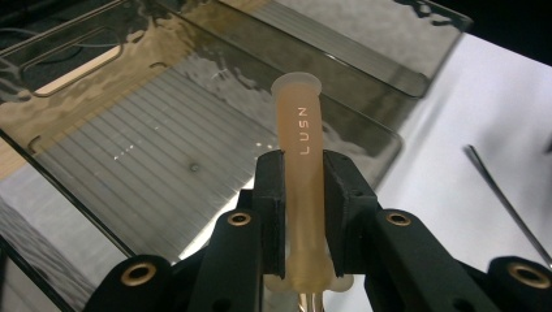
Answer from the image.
<question>Which has more distance from the camera: the spot at pixel 375,22 or the spot at pixel 249,98?</question>
<answer>spot at pixel 375,22</answer>
<question>What's the camera's distance to the spot at pixel 353,17, in centimetres?</question>
<answer>34.5</answer>
<question>Please verify whether the lens is less than 50 centimeters from the spot at pixel 57,135.</question>
<answer>Yes.</answer>
<question>Depth-wise, how much farther is the spot at pixel 466,183 than the spot at pixel 412,239, in centimetres?</question>
<answer>20.0</answer>
<question>How far off is the spot at pixel 470,238 from whoever took this picture, in centimetres?</question>
<answer>23.2</answer>
<question>dist the spot at pixel 57,135 to the spot at pixel 353,17, in centimetres?</question>
<answer>34.0</answer>
